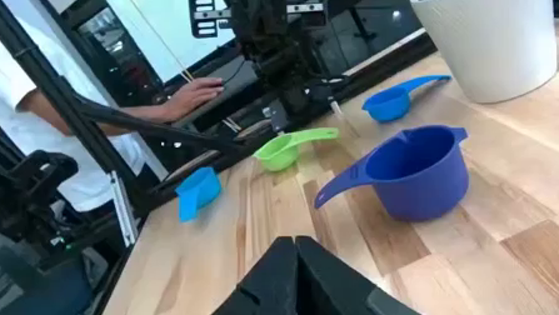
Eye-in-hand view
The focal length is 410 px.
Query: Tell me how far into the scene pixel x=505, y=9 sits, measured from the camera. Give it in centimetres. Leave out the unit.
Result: 41.1
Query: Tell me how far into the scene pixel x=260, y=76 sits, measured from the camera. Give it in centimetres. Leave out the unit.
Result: 71.1
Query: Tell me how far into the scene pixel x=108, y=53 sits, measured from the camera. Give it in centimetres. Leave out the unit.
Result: 346.8
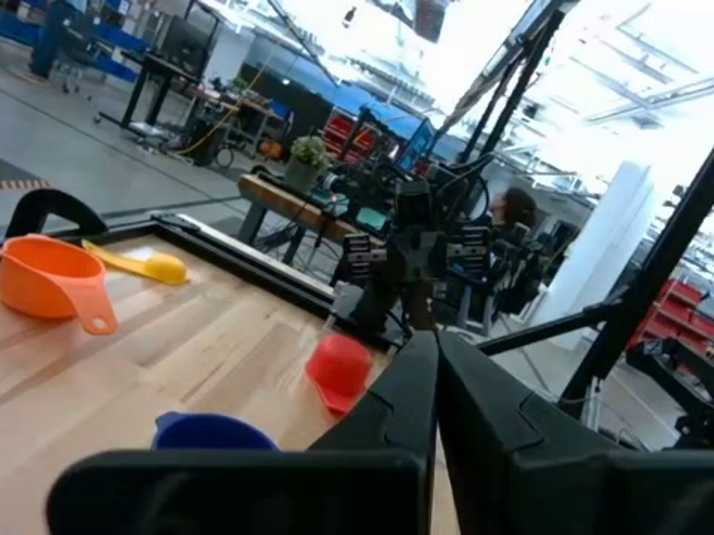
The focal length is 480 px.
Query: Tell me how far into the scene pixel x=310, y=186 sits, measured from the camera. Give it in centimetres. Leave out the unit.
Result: 199.6
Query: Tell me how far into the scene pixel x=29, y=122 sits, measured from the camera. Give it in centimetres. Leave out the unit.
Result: 439.8
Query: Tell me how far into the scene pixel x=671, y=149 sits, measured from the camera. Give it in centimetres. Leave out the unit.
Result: 453.7
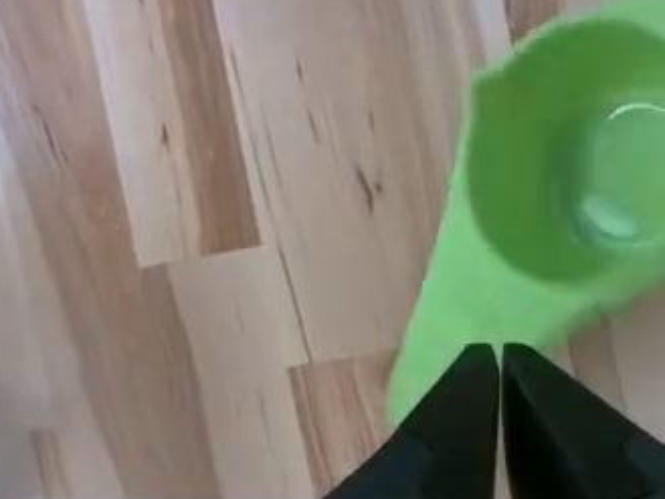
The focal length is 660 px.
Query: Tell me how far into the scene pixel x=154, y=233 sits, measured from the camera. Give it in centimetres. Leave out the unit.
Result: 22.7
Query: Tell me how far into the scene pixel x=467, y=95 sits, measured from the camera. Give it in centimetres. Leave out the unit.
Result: 19.1
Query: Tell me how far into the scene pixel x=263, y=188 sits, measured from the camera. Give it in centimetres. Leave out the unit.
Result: 21.4
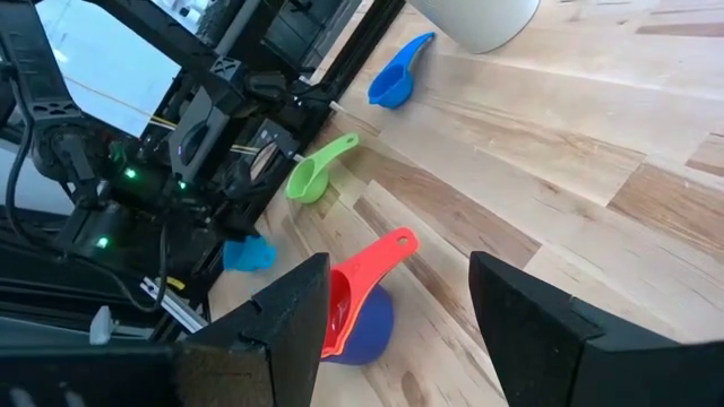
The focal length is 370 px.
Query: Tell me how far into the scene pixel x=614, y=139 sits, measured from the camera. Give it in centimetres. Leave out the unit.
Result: 26.5
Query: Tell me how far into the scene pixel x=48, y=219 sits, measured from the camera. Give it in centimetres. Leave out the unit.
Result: 281.1
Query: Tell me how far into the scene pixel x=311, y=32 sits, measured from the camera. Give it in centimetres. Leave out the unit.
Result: 366.4
